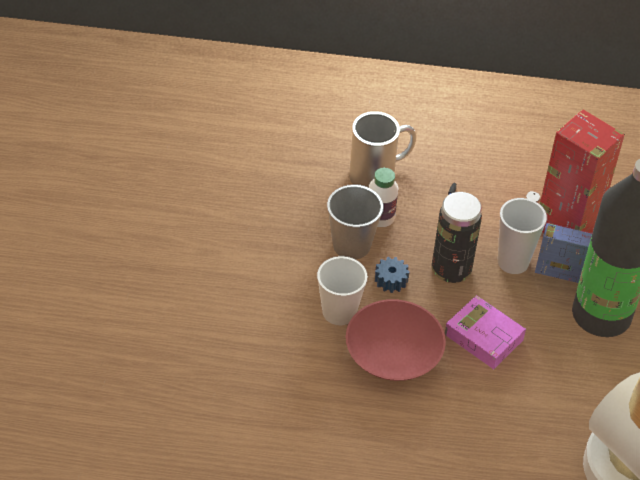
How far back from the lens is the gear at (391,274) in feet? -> 7.0
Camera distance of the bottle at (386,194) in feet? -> 7.1
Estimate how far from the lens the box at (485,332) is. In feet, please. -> 6.7
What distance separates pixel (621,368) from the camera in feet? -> 6.8
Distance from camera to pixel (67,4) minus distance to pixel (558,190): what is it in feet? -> 1.4
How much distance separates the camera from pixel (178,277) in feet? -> 7.0
